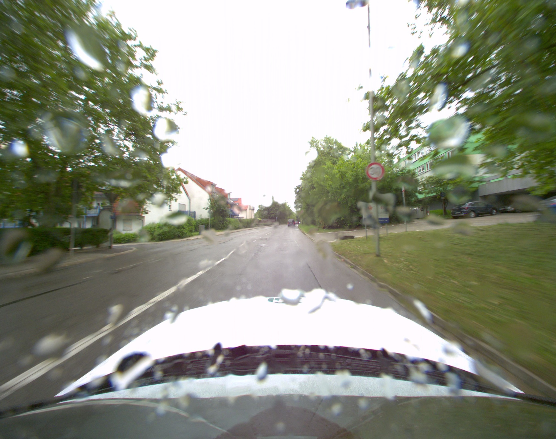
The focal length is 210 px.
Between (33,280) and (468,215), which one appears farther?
(468,215)

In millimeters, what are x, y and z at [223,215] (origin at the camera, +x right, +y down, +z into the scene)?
(-9591, -434, 34283)

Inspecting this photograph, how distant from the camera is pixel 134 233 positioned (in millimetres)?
24003

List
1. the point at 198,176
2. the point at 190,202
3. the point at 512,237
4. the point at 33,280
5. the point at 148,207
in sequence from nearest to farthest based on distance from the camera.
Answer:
the point at 33,280, the point at 512,237, the point at 148,207, the point at 190,202, the point at 198,176

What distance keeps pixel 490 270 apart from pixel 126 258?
496 inches

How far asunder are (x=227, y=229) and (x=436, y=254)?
31325mm

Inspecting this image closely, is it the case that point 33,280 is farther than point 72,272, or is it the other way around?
point 72,272

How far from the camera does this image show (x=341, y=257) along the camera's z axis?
26.3 feet

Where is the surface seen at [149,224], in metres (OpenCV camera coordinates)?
(-15.79, 0.76, 24.84)

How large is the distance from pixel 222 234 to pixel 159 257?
17067 millimetres

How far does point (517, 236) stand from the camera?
775cm

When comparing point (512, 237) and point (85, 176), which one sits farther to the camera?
point (85, 176)

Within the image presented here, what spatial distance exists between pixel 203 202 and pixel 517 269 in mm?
38315

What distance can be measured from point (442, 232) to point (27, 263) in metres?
18.9

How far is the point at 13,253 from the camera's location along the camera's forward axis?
8.58m

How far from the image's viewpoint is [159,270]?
6.47m

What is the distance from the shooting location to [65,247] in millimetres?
10405

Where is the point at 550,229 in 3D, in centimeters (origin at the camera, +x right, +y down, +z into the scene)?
(1054, 43, 817)

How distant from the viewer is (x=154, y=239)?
2415 cm

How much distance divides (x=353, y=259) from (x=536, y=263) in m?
4.15

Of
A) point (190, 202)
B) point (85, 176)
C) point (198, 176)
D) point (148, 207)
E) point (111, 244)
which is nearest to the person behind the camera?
point (85, 176)

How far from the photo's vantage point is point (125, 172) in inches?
414

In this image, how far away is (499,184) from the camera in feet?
71.6
